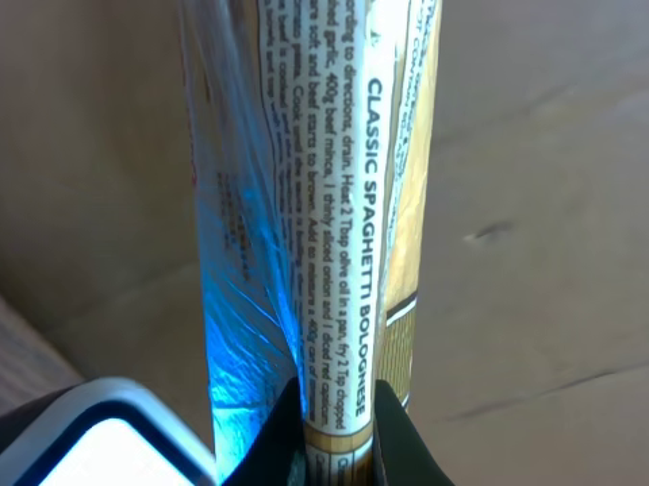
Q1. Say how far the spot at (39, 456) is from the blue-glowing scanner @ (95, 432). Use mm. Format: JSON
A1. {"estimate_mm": 16}

